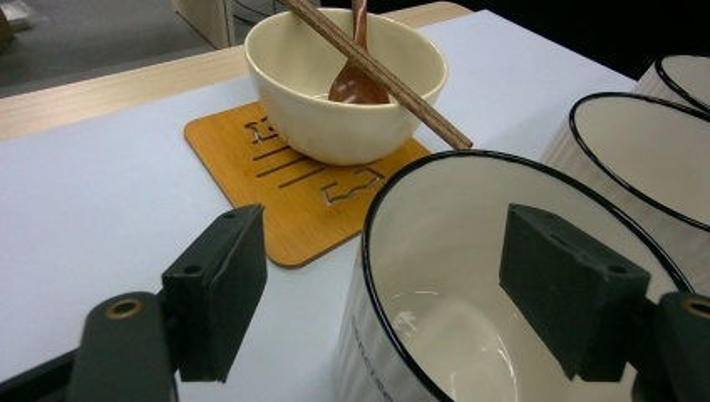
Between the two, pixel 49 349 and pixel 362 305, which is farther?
pixel 49 349

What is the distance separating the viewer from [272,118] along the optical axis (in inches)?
8.37

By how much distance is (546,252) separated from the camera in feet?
0.261

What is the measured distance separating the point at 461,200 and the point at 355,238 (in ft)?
0.294

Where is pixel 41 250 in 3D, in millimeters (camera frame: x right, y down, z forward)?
(-157, 25, 180)

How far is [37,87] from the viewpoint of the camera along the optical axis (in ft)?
4.266

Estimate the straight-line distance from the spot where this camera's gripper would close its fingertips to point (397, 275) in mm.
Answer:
58

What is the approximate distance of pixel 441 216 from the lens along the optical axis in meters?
0.138

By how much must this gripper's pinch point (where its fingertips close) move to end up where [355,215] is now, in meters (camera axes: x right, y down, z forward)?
(-0.009, 0.002, 0.105)

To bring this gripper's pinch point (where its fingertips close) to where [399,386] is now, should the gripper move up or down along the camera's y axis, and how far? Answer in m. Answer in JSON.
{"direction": "down", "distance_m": 0.035}

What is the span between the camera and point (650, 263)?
102mm

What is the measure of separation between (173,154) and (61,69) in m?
1.616

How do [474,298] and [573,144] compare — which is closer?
[573,144]

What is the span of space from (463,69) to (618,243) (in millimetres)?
300

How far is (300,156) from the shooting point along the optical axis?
24.5 centimetres

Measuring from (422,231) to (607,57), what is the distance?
27.95 inches

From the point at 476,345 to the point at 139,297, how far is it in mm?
155

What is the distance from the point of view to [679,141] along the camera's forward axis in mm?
167

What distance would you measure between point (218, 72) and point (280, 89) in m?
0.203

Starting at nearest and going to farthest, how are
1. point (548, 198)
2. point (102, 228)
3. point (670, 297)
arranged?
1. point (670, 297)
2. point (548, 198)
3. point (102, 228)

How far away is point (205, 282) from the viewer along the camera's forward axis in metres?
0.064

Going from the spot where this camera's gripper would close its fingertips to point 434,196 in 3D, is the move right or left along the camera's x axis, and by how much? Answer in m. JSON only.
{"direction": "right", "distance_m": 0.018}

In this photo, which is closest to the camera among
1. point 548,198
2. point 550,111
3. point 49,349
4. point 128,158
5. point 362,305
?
point 362,305

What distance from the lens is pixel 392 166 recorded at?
25.0 cm

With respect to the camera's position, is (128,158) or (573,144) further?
(128,158)

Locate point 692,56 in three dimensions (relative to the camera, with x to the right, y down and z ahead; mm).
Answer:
(197, -84, 209)

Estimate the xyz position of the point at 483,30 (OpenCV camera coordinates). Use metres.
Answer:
(0.160, -0.208, 0.442)
